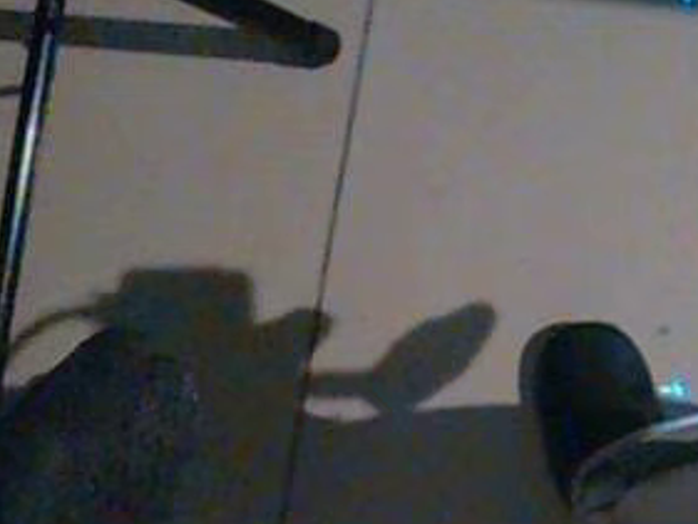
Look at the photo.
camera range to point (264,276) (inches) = 25
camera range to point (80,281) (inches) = 26
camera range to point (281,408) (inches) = 25
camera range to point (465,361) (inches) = 24
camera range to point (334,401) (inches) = 25
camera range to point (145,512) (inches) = 4
